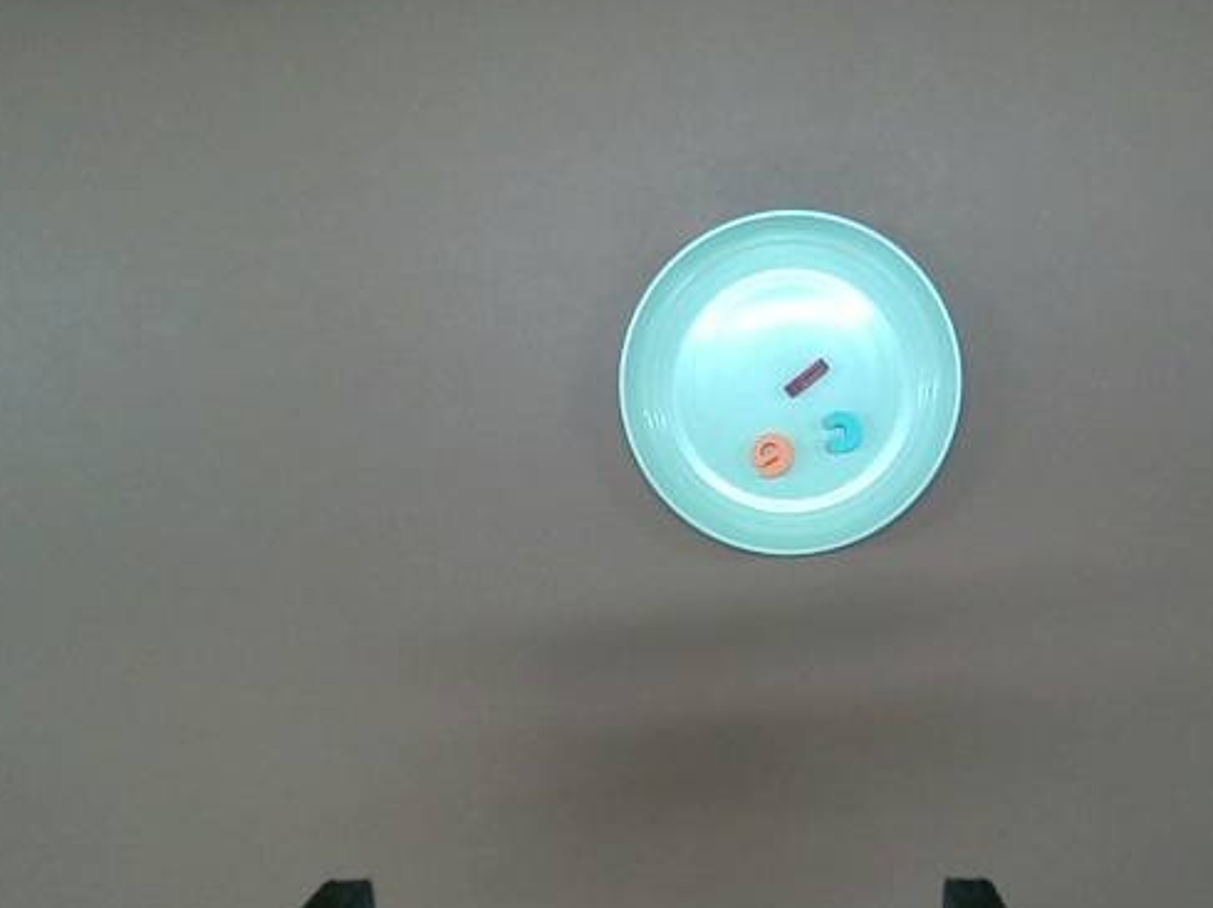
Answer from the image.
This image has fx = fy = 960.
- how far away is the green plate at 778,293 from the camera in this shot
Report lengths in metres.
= 0.564
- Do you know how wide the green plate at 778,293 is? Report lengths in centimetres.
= 19.6
